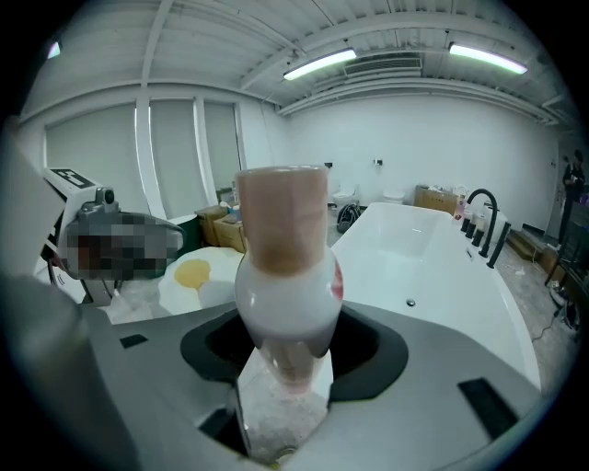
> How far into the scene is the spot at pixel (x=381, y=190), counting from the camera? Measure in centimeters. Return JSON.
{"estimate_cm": 263.7}
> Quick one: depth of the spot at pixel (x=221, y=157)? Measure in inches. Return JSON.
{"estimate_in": 92.6}
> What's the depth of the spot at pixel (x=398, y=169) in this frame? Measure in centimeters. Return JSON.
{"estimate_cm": 225.8}
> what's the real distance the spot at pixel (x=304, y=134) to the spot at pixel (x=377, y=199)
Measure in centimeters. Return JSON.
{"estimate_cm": 242.9}
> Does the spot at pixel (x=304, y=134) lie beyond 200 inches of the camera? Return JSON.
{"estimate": false}
